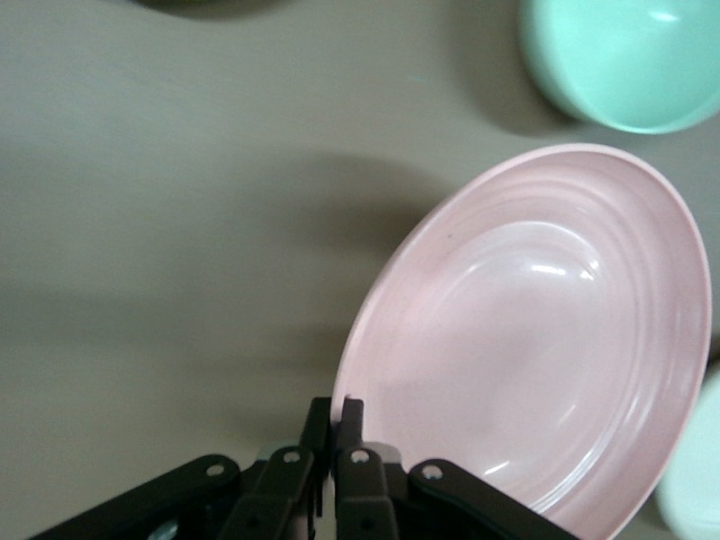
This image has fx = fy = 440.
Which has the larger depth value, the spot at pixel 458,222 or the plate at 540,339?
plate at 540,339
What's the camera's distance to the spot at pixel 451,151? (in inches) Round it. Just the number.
11
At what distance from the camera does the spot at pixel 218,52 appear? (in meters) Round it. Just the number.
0.24
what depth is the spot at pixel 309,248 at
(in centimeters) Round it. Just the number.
28
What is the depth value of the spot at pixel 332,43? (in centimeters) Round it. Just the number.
25
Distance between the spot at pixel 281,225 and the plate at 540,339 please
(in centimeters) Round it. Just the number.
16
